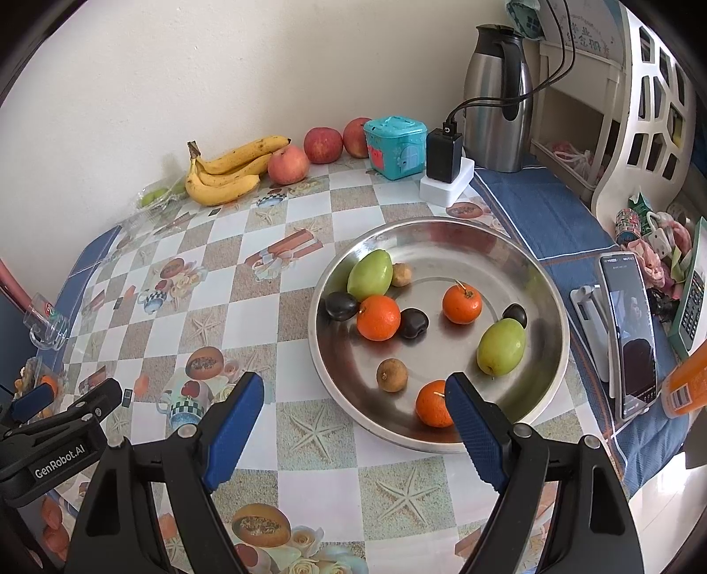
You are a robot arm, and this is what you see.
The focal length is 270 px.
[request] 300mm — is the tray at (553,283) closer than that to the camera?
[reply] yes
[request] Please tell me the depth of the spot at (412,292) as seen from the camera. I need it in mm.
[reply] about 267mm
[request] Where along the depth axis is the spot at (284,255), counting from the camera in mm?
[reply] about 325mm
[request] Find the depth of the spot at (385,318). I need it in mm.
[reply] about 218mm
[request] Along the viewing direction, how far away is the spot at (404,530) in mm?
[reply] about 144mm
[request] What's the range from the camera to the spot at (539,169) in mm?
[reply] about 384mm
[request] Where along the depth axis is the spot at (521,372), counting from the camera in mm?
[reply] about 198mm
